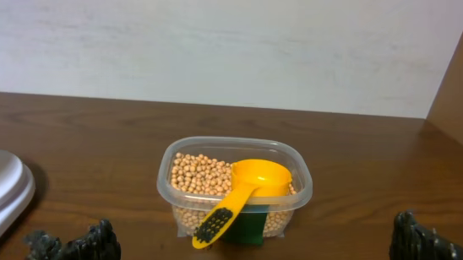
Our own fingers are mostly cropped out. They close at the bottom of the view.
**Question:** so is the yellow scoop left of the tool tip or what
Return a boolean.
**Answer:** false

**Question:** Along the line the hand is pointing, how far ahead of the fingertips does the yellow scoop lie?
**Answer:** About 0.192 m.

